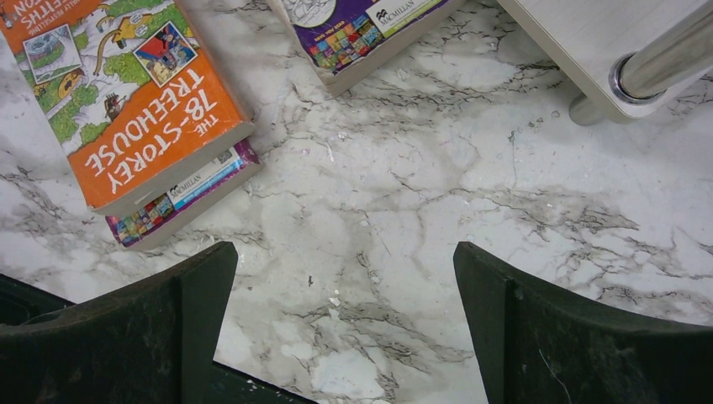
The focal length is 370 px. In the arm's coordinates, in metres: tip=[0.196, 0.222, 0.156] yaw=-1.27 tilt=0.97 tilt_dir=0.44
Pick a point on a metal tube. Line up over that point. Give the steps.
Metal tube: at (677, 56)
Going straight down, the gripper lands at: (383, 241)
Gap right in the image ~ 0.150 m
Gap up in the image ~ 0.086 m
Image right, in the arm's axes = (cos(yaw), sin(yaw)) = (cos(-1.27), sin(-1.27)) = (0.296, -0.955)
Image up, in the arm's axes = (-sin(yaw), cos(yaw)) = (0.955, 0.296)
Move = gap right * image right + gap up * image up = 0.150 * (0.296, -0.955) + 0.086 * (0.955, 0.296) = (0.127, -0.118) m
Target = tip + move = (0.196, 0.222) + (0.127, -0.118) = (0.323, 0.104) m
Length of the move = sqrt(0.127**2 + (-0.118)**2) = 0.173 m
Lined up before moving (within 0.02 m)? 0.173 >= 0.02, so no
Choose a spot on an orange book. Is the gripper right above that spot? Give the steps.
Orange book: at (145, 114)
Going straight down, the gripper lands at: (383, 241)
Gap right in the image ~ -0.172 m
Gap up in the image ~ 0.096 m
Image right, in the arm's axes = (cos(yaw), sin(yaw)) = (cos(-1.27), sin(-1.27)) = (0.296, -0.955)
Image up, in the arm's axes = (-sin(yaw), cos(yaw)) = (0.955, 0.296)
Move = gap right * image right + gap up * image up = -0.172 * (0.296, -0.955) + 0.096 * (0.955, 0.296) = (0.041, 0.193) m
Target = tip + move = (0.196, 0.222) + (0.041, 0.193) = (0.237, 0.415) m
Length of the move = sqrt(0.041**2 + 0.193**2) = 0.197 m
Lined up (within 0.02 m)? 0.197 >= 0.02, so no
